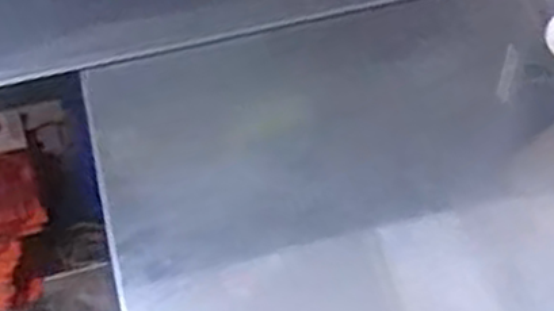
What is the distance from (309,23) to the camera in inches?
28.96

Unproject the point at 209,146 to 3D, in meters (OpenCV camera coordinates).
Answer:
(-0.046, -0.006, 0.686)

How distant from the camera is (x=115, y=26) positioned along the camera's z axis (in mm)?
884

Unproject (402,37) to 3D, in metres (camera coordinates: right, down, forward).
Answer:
(0.093, -0.088, 0.727)

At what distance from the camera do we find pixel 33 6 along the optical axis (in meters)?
0.856

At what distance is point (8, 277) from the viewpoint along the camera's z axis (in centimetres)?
98.8

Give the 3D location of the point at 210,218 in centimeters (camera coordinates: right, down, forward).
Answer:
(-4.3, 4.1, 65.9)

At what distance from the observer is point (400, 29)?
73.0 cm

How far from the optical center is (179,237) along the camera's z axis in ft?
2.136

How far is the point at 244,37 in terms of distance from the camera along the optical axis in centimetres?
73.2

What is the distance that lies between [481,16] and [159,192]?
27.2 cm

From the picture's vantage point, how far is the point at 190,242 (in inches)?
25.60

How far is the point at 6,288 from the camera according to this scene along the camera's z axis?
3.252 feet
